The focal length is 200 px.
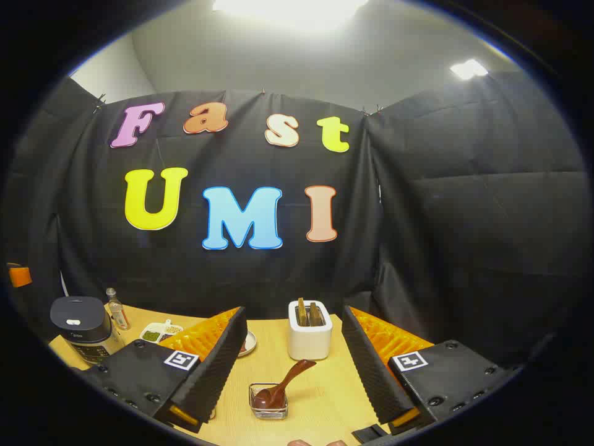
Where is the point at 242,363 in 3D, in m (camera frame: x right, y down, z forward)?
(-0.167, 0.490, 0.445)

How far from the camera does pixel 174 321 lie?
63.1 cm

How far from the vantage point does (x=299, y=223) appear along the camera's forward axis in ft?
3.166

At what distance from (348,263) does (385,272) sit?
0.216m

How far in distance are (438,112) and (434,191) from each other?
508 mm

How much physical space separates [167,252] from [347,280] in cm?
92.2

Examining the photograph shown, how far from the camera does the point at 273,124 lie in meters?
0.973

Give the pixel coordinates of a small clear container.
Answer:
(268, 401)

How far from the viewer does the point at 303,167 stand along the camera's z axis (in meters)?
1.004

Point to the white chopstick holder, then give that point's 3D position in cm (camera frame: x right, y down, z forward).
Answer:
(310, 337), at (3.8, 36.4, 46.9)

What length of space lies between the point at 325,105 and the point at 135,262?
1508mm

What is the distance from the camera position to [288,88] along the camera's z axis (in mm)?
1083

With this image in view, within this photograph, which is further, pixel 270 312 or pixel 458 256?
pixel 270 312

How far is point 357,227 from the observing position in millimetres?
1061

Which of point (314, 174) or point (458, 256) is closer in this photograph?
point (458, 256)

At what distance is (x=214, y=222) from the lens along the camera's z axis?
0.827 m

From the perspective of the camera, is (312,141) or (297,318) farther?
(312,141)

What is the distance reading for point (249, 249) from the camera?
0.869 metres

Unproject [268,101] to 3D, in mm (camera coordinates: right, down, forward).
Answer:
(-170, -827, 968)
